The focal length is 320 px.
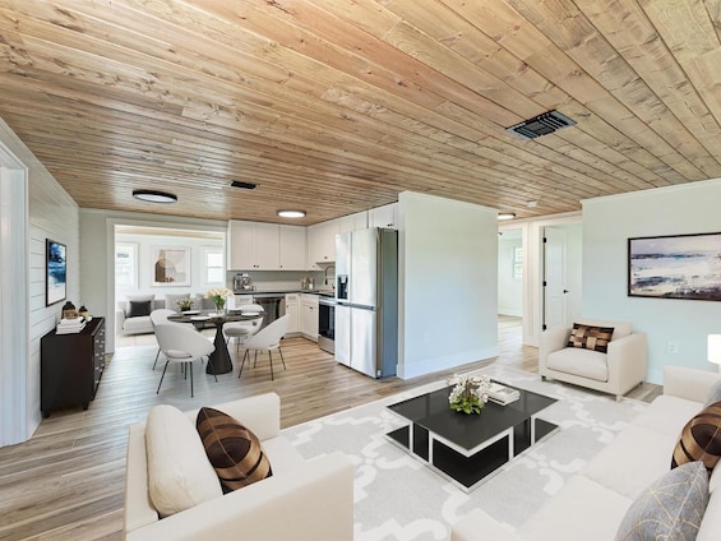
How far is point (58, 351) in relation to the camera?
292 cm

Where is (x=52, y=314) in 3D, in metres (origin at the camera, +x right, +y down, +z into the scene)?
(-3.32, 0.48, 3.34)

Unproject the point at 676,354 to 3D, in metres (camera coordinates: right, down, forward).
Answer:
(3.73, 0.99, 4.00)

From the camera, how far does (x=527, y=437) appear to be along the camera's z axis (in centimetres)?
265

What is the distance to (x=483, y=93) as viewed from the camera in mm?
1860

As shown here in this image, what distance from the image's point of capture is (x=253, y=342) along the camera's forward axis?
162 inches

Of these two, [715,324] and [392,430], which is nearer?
[392,430]

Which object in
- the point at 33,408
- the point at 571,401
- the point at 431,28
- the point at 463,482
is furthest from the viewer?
the point at 571,401

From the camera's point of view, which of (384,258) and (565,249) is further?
(565,249)

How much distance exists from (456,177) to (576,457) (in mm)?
2685

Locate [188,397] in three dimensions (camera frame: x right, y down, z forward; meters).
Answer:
(-1.90, 1.39, 3.47)

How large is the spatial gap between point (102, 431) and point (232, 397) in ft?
3.76

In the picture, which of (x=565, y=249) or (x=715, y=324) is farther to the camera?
(x=565, y=249)

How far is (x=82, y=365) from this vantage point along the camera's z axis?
2.99m

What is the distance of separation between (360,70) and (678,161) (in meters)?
3.28

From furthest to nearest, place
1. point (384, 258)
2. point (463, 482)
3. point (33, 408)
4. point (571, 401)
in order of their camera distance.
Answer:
point (384, 258) > point (571, 401) > point (33, 408) > point (463, 482)

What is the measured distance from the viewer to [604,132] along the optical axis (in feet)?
7.91

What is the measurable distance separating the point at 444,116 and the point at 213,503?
2310mm

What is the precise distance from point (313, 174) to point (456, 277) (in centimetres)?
264

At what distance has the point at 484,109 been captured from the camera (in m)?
2.04

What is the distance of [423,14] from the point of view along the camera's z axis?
1.28 m

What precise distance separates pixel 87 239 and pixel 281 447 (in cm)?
538

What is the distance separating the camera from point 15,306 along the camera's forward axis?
2.43 metres
